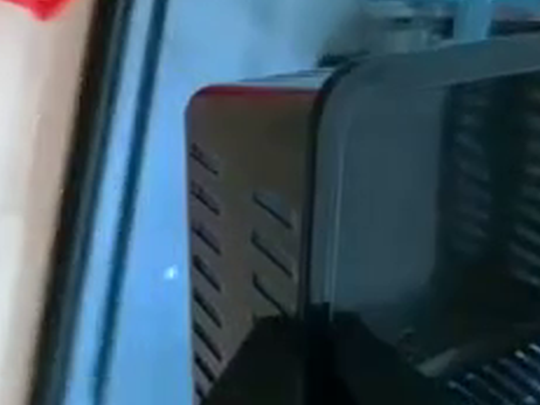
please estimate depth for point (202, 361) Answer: ~15.1 cm
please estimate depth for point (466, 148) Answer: ~20.7 cm
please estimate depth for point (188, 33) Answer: ~204.8 cm
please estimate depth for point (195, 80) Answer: ~211.2 cm
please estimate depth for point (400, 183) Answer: ~19.5 cm
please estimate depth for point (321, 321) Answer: ~10.3 cm
